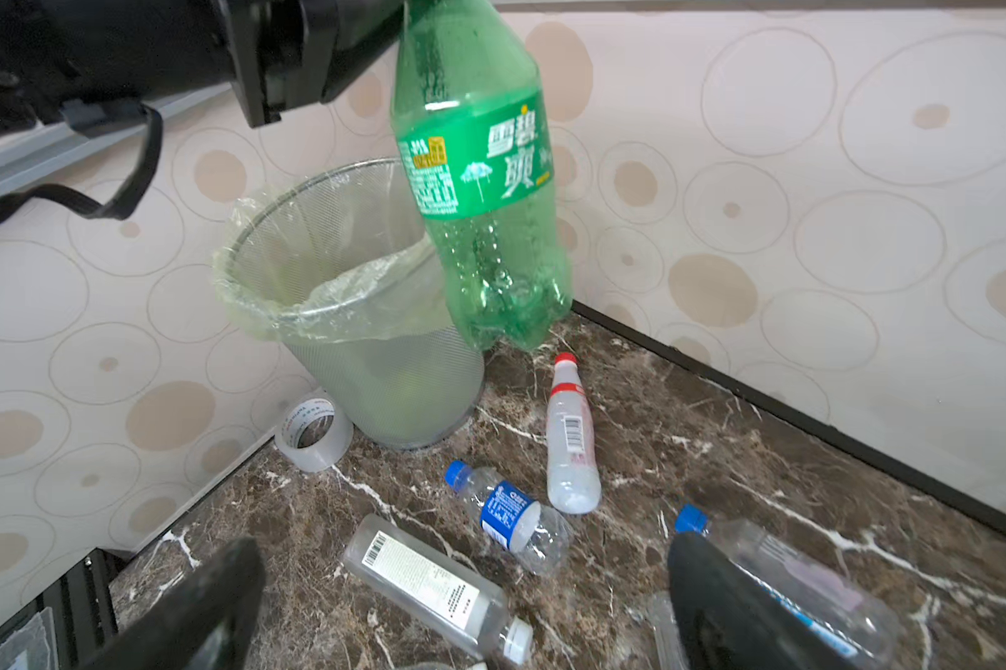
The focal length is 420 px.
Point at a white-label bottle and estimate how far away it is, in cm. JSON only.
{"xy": [575, 489], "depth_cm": 44.5}
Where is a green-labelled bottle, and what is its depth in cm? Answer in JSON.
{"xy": [467, 111], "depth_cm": 14.3}
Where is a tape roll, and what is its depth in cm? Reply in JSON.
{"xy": [321, 455], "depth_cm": 57.3}
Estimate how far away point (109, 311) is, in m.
0.48
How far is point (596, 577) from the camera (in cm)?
43.9
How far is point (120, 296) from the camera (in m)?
0.49
